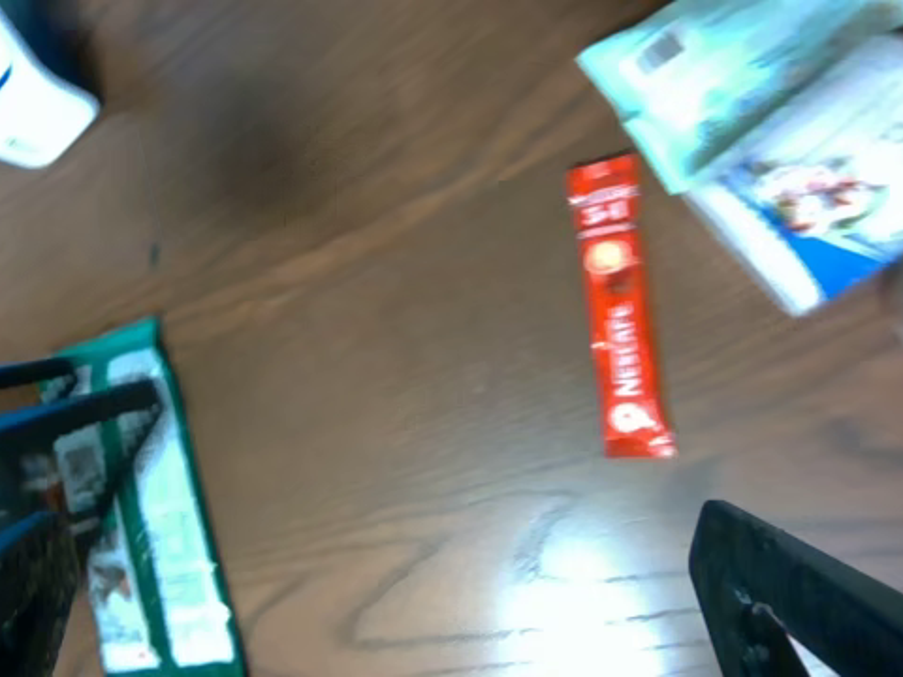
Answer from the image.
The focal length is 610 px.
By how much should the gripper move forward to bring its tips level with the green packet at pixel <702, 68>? 0.233 meters
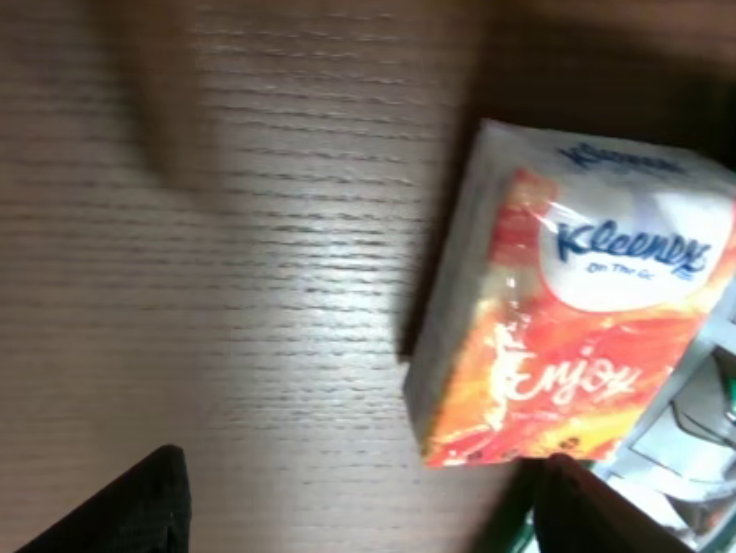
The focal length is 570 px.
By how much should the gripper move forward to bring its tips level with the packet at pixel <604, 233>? 0.016 meters
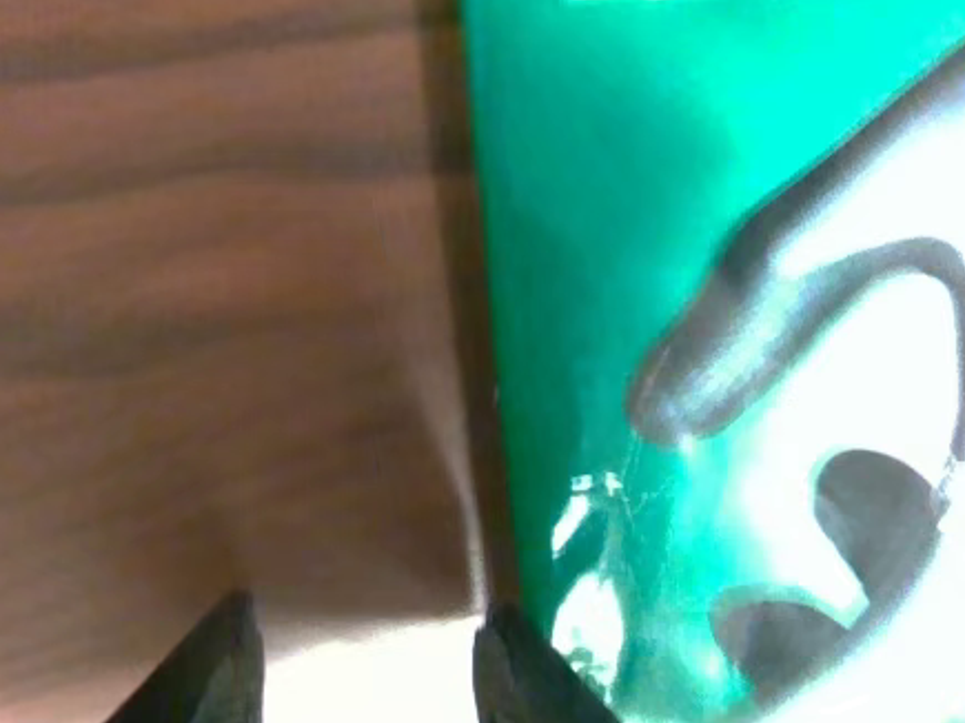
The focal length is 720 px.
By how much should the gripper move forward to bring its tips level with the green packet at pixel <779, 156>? 0.017 meters
